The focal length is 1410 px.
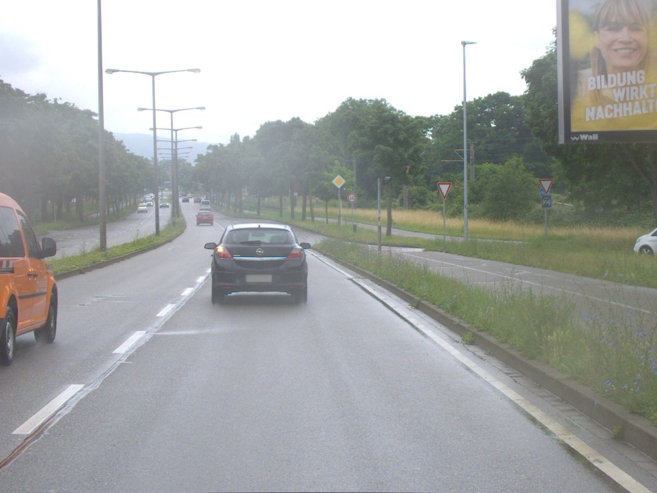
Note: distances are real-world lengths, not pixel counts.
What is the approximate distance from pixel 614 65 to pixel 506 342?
443 inches

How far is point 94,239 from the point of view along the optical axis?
4587 cm

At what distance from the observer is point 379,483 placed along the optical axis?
25.9 ft

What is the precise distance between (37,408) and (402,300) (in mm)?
14326

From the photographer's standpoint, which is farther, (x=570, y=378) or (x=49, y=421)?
(x=570, y=378)

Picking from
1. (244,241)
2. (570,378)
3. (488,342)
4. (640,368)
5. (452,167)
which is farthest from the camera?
(452,167)

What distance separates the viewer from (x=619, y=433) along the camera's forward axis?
9.98m

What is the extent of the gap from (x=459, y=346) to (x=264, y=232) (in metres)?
8.15

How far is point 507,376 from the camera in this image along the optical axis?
525 inches

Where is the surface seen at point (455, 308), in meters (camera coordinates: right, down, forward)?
(1.86, 0.91, 20.62)

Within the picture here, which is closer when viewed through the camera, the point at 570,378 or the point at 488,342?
the point at 570,378

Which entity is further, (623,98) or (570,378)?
(623,98)

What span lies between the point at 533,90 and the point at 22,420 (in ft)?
181

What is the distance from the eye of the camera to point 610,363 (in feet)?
34.6

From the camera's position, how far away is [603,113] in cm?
2557

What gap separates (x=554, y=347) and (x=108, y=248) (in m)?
34.5

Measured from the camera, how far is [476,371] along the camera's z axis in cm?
1348

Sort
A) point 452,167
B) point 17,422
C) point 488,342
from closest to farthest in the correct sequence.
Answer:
point 17,422
point 488,342
point 452,167

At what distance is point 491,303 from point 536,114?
49437 millimetres

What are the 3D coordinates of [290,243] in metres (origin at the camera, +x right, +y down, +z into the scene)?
(-0.63, -0.04, 23.72)

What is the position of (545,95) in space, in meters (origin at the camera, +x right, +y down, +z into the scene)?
(9.66, -6.66, 62.59)

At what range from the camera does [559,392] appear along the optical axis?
1236 cm

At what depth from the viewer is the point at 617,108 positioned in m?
25.6
